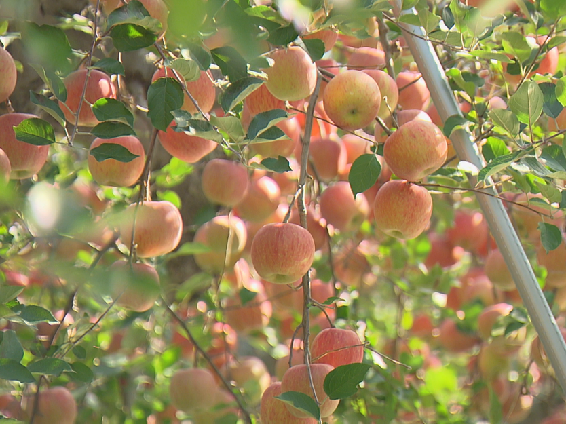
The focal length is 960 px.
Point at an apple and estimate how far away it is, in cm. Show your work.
Pixel: (151, 228)
Edge pixels: (119, 232), (182, 224)
Size in the image = √((182 - 119)² + (232 - 224)²) = 64 px
True size ≈ 8.7 cm
Distance from the camera = focal length × true size / size in the image = 960 × 8.7 / 64 = 130.5 cm
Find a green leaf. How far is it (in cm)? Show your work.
Pixel: (163, 101)
Edge pixels: (157, 128), (170, 78)
Size in the image = √((170 - 157)² + (128 - 78)²) = 52 px
True size ≈ 6.4 cm
Distance from the camera = focal length × true size / size in the image = 960 × 6.4 / 52 = 118.2 cm
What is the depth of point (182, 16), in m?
0.578
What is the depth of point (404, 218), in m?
1.275
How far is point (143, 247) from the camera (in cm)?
134.2
